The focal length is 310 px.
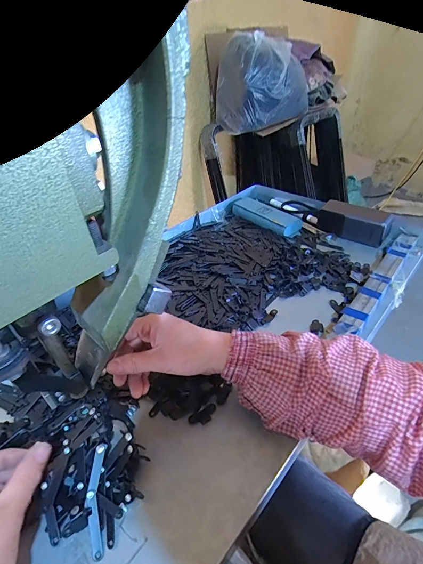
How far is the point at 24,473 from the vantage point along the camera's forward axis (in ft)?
0.824

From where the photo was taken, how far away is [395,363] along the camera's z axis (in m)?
0.324

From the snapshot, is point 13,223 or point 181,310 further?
point 181,310

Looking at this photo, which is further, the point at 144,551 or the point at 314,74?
the point at 314,74

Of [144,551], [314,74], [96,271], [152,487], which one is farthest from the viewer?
[314,74]

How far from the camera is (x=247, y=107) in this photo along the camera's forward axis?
1.223m

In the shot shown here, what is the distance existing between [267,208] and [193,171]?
0.969 meters

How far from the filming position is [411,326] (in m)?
1.588

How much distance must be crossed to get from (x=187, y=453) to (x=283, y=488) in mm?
213

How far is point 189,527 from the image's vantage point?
0.279 metres

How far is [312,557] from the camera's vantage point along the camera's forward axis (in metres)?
0.403

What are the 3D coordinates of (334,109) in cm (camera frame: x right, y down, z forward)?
(56.1, -78.9, 142.3)

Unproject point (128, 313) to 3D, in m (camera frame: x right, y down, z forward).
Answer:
(-0.061, 0.023, 0.231)

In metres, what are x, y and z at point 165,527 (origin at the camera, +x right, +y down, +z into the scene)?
(-0.041, 0.221, 0.280)

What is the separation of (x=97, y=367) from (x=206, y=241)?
1.288 ft

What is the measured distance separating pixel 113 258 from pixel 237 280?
33.6 centimetres

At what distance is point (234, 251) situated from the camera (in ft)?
1.909

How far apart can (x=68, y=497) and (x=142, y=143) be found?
323 millimetres

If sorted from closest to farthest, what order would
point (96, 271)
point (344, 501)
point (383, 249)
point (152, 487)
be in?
1. point (96, 271)
2. point (152, 487)
3. point (344, 501)
4. point (383, 249)

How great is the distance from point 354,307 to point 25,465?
0.421 m

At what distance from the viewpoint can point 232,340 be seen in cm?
33.0

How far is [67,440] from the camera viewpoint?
12.77 inches
